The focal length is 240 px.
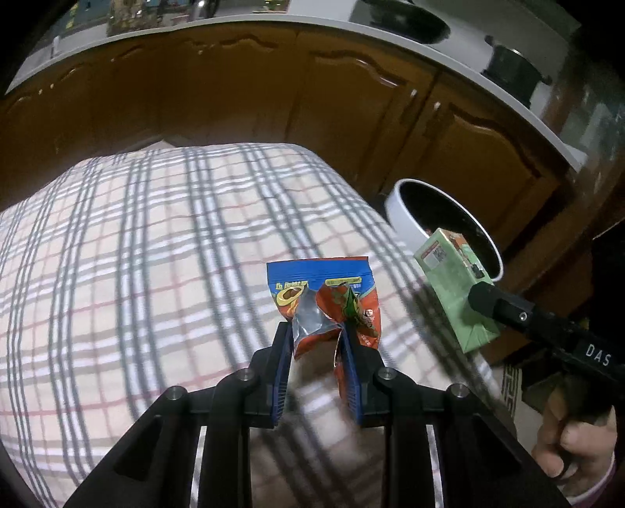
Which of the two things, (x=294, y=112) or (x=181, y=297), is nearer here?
(x=181, y=297)

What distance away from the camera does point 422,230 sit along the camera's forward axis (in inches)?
9.94

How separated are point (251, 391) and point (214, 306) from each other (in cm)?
11.1

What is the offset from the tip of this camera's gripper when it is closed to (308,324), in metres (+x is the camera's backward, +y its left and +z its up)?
(0.006, 0.005, 0.006)

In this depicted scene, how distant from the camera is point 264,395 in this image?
7.3 centimetres

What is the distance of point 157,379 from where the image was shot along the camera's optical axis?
12.2 centimetres

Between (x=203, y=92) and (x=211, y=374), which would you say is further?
(x=203, y=92)

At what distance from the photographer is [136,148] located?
3.353ft

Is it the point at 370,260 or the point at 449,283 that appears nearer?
the point at 449,283

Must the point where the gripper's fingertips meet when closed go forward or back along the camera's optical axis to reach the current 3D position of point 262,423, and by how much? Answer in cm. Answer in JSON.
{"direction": "back", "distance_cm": 6.4}

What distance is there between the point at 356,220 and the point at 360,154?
0.56 meters

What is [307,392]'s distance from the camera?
5.87 inches

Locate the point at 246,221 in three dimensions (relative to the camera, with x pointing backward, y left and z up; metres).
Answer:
(-0.231, 0.071, 0.045)

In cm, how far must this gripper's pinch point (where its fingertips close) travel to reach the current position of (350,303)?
2.3

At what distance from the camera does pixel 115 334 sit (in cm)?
12.8

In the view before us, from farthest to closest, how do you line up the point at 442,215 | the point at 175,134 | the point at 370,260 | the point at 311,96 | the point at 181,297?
the point at 175,134, the point at 311,96, the point at 442,215, the point at 370,260, the point at 181,297

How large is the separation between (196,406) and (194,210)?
0.673ft

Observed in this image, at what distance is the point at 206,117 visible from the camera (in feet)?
3.17

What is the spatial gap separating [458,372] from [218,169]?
13.63 inches

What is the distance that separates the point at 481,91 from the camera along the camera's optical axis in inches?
15.95

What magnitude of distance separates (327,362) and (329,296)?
0.202ft

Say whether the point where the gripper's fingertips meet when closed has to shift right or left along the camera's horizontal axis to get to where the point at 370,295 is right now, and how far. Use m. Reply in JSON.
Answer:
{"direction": "right", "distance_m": 0.032}

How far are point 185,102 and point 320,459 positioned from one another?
1518 mm

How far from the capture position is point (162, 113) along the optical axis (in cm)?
91.8

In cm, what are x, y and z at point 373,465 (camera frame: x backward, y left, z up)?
(-12.5, -3.7, -13.6)

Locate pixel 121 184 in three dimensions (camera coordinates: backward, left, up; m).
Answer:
(-0.213, 0.238, 0.101)

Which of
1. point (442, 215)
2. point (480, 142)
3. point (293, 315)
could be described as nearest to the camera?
point (293, 315)
